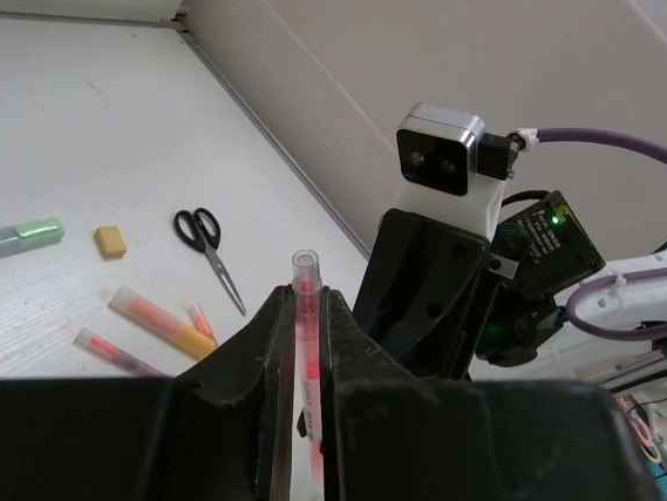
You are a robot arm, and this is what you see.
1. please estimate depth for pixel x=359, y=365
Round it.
8 centimetres
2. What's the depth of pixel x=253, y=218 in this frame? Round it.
69 centimetres
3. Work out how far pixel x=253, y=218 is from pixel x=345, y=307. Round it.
58 centimetres
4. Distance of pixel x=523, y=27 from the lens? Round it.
67 centimetres
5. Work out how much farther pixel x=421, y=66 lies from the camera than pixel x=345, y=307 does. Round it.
63 centimetres
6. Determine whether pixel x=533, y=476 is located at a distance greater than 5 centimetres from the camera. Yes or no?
no
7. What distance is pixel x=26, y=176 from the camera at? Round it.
48 centimetres
